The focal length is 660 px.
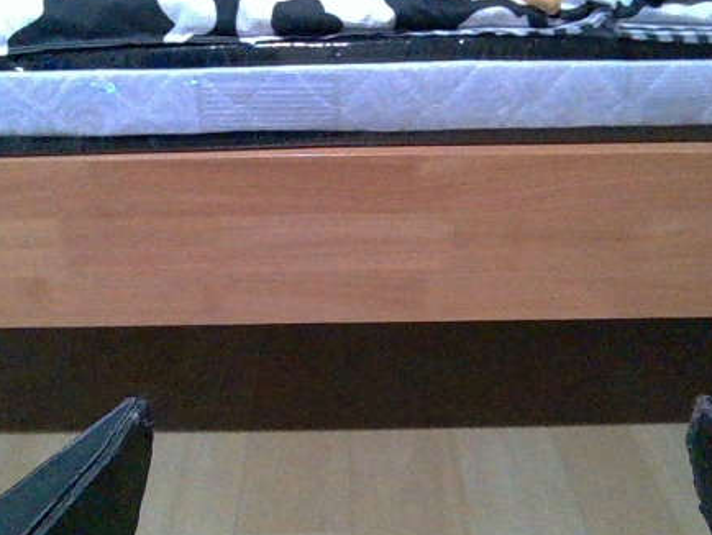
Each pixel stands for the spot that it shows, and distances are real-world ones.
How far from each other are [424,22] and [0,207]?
39.3 cm

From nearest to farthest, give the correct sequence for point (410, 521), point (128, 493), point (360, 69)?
point (128, 493) → point (360, 69) → point (410, 521)

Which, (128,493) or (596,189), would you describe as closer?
(128,493)

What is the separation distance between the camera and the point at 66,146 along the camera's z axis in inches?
22.14

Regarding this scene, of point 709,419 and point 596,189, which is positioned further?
point 596,189

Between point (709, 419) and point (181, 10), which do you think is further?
point (181, 10)

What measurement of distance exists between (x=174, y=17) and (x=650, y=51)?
396 mm

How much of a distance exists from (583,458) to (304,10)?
628 mm

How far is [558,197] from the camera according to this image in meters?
0.56

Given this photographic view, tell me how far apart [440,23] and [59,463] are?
0.53 meters

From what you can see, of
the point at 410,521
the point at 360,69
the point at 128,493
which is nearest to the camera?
the point at 128,493

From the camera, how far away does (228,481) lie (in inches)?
31.30

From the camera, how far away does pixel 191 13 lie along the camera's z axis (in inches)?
21.11

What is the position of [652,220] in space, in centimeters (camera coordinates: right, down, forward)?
(25.8, -4.1, 56.8)

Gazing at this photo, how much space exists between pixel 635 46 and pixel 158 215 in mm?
427

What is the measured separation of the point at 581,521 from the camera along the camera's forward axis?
2.430 feet

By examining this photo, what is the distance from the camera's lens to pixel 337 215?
22.28 inches

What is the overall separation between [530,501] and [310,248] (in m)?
0.43

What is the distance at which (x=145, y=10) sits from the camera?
536 mm

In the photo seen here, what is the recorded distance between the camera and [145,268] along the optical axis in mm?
589

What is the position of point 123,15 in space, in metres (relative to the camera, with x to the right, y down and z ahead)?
(-0.191, -0.207, 0.534)

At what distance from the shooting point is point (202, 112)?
549 mm

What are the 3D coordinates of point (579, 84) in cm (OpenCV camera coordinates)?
(18.6, -15.2, 54.3)
